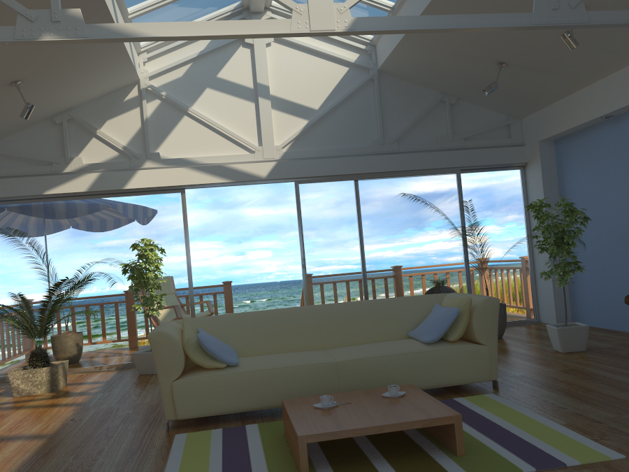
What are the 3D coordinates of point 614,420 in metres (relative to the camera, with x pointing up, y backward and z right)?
(-1.01, -3.35, 1.64)

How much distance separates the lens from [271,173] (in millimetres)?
7227

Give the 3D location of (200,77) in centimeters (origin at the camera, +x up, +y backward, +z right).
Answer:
(184, -727, -132)

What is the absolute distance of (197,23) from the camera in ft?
10.8

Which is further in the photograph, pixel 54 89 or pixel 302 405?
pixel 54 89

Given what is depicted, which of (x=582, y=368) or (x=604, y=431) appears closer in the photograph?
(x=604, y=431)

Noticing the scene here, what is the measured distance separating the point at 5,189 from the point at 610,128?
21.2ft

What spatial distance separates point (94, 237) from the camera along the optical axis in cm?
702

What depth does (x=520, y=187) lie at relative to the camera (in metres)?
7.80

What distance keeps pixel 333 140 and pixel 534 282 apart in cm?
308

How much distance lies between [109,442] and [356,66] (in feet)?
17.4

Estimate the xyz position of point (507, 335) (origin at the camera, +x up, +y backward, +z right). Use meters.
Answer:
(-1.10, -6.85, 2.15)

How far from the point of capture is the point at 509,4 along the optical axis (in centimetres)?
529

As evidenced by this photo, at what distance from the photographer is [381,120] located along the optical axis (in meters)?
7.56

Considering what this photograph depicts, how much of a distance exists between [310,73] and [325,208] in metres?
1.62

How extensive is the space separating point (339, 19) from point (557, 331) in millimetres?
3525

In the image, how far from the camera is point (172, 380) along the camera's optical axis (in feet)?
13.2

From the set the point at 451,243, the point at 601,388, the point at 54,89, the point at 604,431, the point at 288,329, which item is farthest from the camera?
the point at 451,243

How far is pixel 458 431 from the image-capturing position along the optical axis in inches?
117

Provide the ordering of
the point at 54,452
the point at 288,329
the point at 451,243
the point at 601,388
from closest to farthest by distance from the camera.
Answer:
1. the point at 54,452
2. the point at 601,388
3. the point at 288,329
4. the point at 451,243

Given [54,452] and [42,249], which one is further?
[42,249]

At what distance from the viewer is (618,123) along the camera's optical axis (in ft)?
20.4

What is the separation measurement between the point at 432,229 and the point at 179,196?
120 inches
